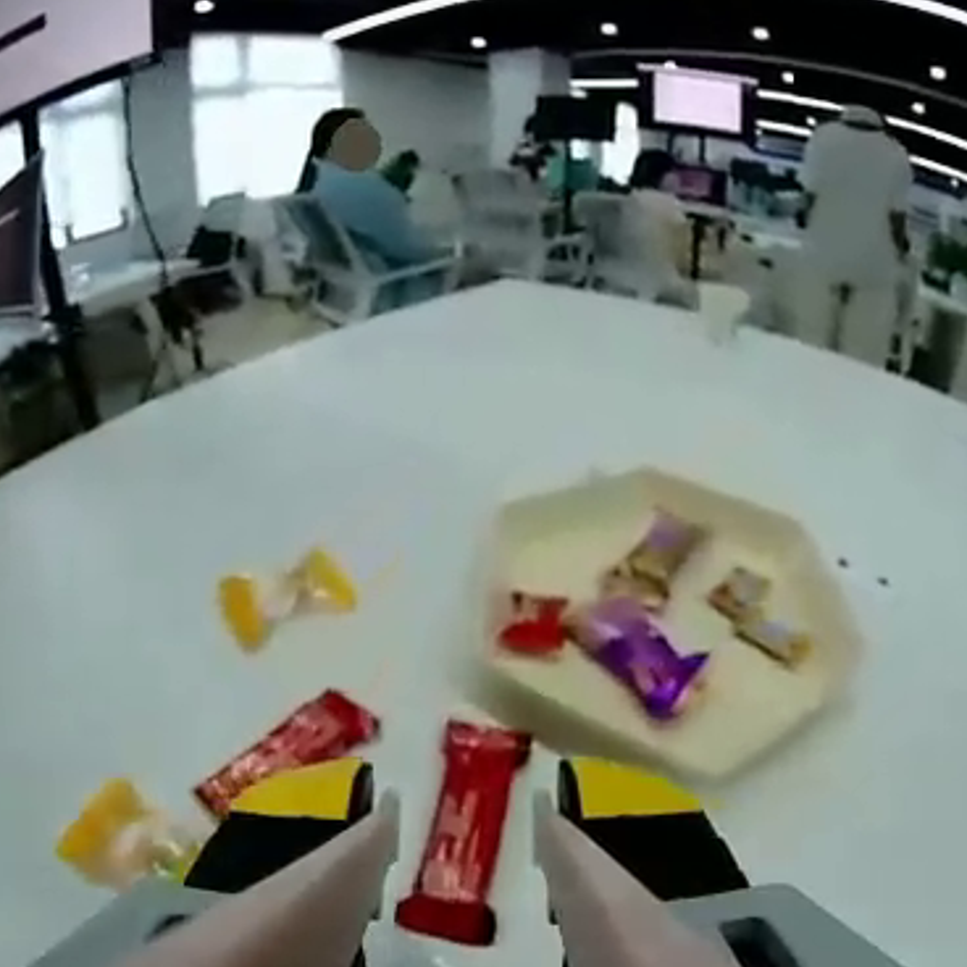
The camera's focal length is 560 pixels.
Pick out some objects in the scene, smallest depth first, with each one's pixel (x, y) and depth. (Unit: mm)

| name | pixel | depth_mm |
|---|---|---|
| yellow wrapped candy | [119, 839] | 161 |
| red candy bar | [458, 865] | 171 |
| red candy bar | [329, 726] | 223 |
| purple wrapped candy | [618, 634] | 249 |
| brown wrapped candy | [779, 639] | 256 |
| red candy bar | [532, 626] | 261 |
| yellow wrapped candy | [250, 608] | 278 |
| brown wrapped candy | [739, 597] | 281 |
| brown wrapped candy | [647, 574] | 293 |
| beige octagonal tray | [561, 542] | 335 |
| white cup | [723, 308] | 676 |
| office chair | [348, 290] | 1791 |
| large display screen | [687, 98] | 2005 |
| office chair | [629, 258] | 2046 |
| office chair | [503, 216] | 2236 |
| computer monitor | [689, 182] | 2269 |
| computer monitor | [558, 116] | 3110 |

